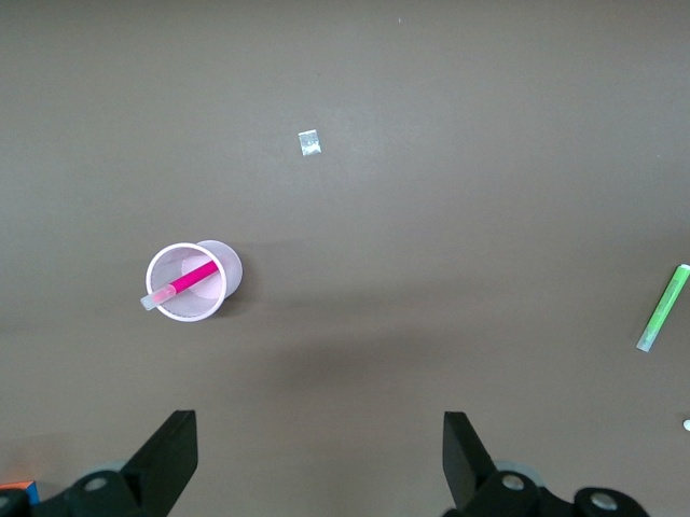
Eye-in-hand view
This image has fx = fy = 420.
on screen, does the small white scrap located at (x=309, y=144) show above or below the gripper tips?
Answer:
above
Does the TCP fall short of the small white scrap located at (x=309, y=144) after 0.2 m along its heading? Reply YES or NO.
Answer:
YES
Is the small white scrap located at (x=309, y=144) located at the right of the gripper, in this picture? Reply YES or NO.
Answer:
NO
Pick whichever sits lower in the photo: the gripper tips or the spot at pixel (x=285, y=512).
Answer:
the spot at pixel (x=285, y=512)
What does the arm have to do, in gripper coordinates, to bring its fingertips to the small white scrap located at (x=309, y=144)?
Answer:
0.040 m left, 0.182 m up and 0.393 m forward
